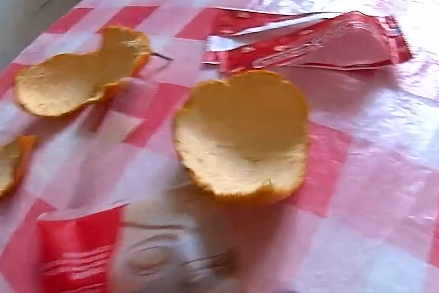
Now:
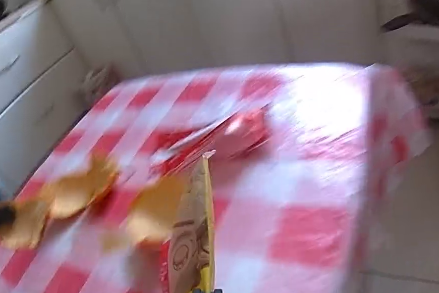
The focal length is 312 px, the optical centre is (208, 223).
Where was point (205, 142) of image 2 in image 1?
[306, 35]
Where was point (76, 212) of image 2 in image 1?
[73, 110]
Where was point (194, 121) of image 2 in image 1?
[271, 9]
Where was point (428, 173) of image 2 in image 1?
out of view
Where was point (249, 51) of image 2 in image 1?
out of view
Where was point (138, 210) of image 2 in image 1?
[195, 123]
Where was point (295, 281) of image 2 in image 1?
out of view
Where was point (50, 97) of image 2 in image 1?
out of view
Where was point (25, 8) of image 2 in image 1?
out of view
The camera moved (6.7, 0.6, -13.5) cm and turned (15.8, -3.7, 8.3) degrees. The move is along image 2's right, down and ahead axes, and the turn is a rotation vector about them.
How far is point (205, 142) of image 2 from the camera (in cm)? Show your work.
Same point in image 1: (306, 35)
Lens distortion: too large to triangulate
Depth ≈ 33.9 cm
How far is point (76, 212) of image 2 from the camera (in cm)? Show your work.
Same point in image 1: (73, 110)
Lens distortion: too large to triangulate
Depth ≈ 36.4 cm
